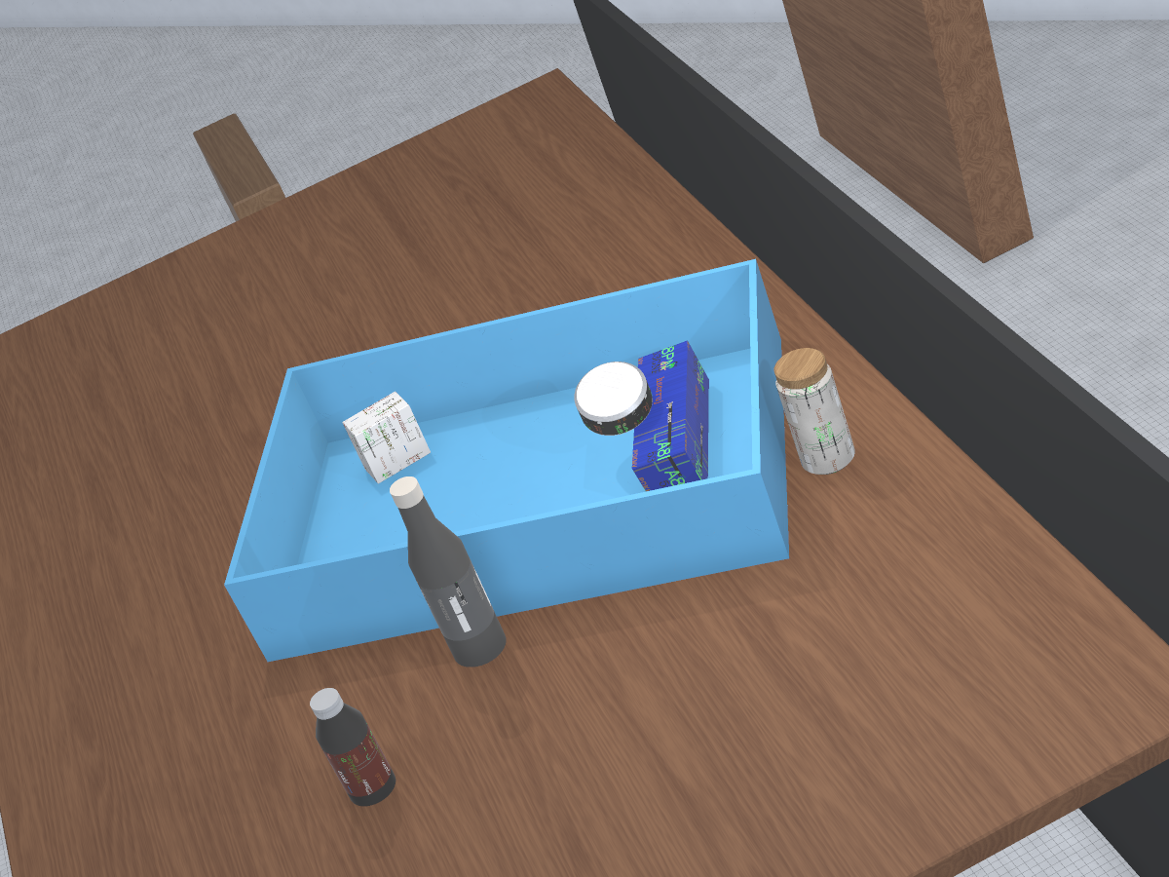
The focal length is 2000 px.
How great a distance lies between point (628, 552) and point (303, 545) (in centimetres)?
47.3

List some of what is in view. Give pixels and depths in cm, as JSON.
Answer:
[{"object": "bottle", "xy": [448, 580], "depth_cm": 206.0}]

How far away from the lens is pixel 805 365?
2.131 m

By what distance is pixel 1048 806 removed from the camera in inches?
69.25

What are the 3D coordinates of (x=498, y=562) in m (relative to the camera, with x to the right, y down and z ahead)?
(-0.092, 0.132, 2.136)

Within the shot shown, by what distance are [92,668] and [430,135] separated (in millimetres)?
1151

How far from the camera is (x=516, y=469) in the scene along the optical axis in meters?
2.381

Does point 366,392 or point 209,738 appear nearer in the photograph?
point 209,738

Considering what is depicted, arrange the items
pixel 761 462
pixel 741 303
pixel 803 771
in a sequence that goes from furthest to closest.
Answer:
pixel 741 303, pixel 761 462, pixel 803 771

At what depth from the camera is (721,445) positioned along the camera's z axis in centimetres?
229.2

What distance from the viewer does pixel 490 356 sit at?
96.59 inches

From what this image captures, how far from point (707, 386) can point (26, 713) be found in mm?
877

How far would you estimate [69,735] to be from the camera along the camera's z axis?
2.255 metres

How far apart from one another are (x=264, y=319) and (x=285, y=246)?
195 millimetres

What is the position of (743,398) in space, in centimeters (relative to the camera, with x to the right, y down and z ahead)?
(18.7, -4.7, 235.0)

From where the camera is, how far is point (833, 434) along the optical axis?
7.093ft

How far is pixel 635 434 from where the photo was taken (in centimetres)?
225.5

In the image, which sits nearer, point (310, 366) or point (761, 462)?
point (761, 462)
